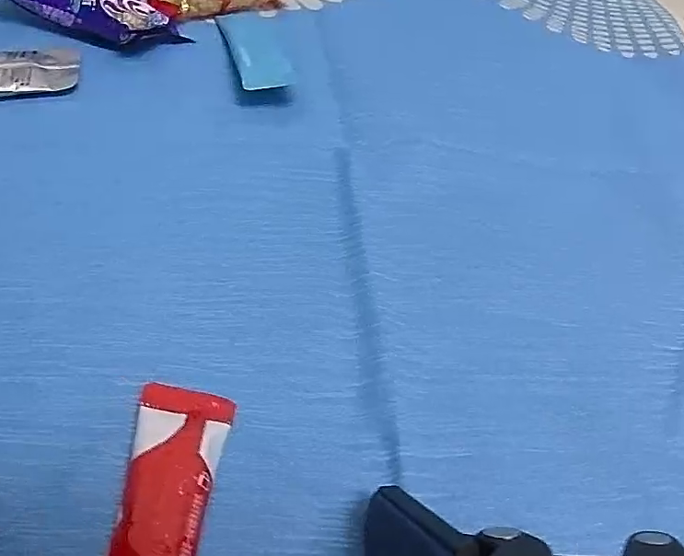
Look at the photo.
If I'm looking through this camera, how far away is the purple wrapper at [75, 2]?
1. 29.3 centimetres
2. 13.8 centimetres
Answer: 1. 29.3 centimetres
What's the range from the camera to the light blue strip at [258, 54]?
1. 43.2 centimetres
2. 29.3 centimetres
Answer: 2. 29.3 centimetres
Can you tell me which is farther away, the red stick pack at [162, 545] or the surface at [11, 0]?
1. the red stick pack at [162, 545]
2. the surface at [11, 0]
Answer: 2. the surface at [11, 0]
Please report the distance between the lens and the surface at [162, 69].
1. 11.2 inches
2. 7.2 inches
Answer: 1. 11.2 inches
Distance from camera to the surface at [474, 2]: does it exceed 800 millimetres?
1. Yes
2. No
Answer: 2. No
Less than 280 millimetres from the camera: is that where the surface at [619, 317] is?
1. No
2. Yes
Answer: 2. Yes
